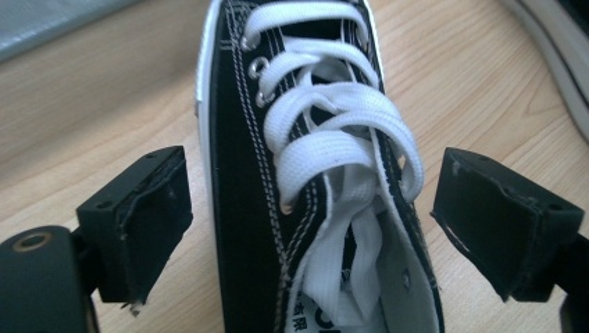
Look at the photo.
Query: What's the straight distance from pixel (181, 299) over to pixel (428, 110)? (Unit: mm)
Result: 166 millimeters.
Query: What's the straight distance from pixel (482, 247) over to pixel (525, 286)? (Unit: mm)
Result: 12 millimeters.
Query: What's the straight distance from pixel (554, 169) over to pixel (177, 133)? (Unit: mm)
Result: 217 millimeters.
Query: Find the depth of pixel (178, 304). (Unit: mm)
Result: 133 millimeters.
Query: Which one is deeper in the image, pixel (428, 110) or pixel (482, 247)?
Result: Pixel (428, 110).
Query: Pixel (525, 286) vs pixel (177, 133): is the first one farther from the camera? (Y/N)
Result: N.
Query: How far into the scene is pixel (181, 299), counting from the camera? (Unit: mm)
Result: 134 millimeters.
